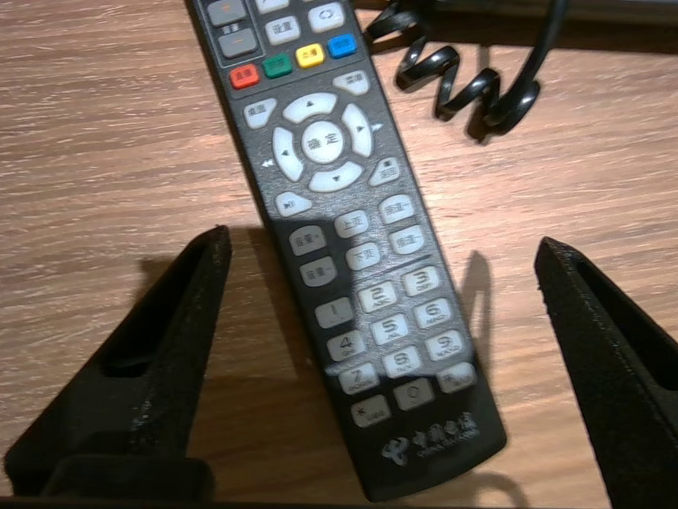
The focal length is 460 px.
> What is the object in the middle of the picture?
A remote control
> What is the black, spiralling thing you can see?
A coiled cable
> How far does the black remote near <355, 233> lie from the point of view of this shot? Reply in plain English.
I'd say 0.147 metres.
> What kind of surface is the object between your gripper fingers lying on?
A wood-grain surface
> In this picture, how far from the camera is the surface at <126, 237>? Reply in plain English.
About 0.155 metres.
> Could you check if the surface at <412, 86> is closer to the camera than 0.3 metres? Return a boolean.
True
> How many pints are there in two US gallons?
16 pints
